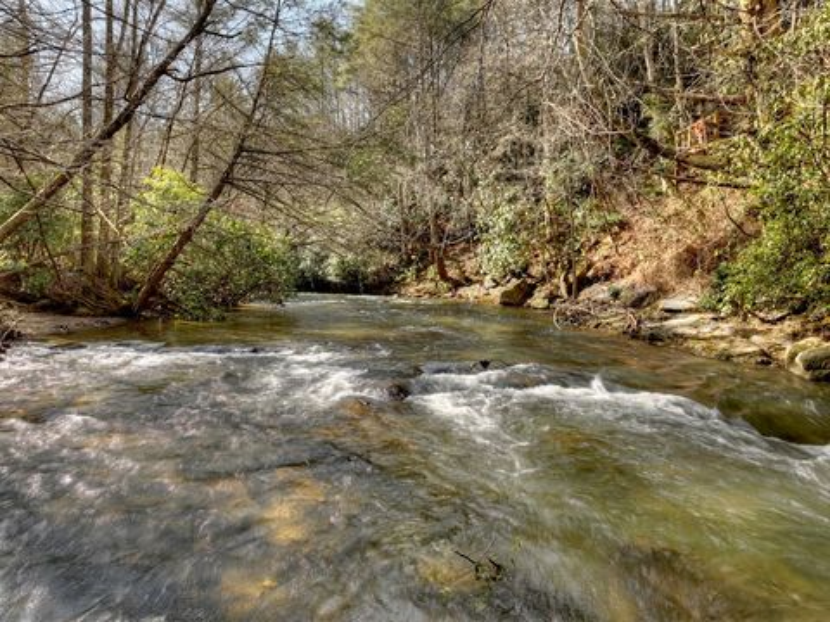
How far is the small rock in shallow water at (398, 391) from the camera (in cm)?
519.9
